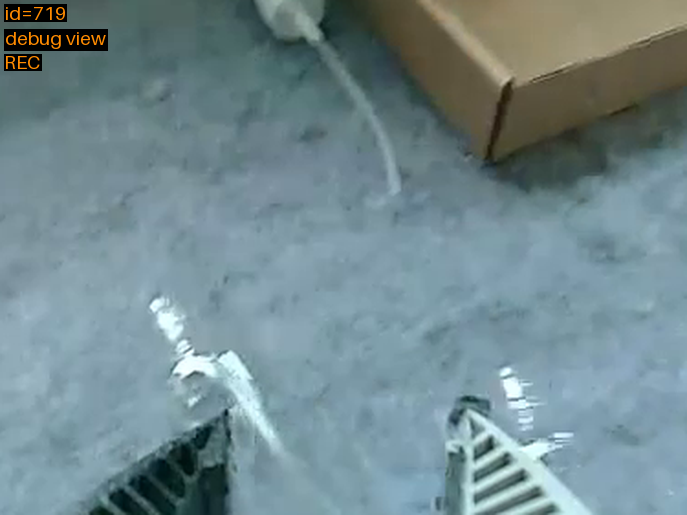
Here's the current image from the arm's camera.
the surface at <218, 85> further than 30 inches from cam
Nope
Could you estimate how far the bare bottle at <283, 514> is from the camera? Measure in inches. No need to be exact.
9 inches
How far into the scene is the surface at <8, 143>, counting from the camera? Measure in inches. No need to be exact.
12 inches
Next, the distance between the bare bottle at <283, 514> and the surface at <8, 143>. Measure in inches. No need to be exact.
7 inches
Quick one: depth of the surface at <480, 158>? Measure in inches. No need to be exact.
12 inches
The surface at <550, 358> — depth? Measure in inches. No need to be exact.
11 inches
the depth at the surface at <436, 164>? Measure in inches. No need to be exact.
12 inches
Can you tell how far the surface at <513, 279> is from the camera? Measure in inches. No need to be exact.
11 inches
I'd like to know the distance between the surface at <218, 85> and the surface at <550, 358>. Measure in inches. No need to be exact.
7 inches
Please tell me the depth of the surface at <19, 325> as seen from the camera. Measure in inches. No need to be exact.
11 inches
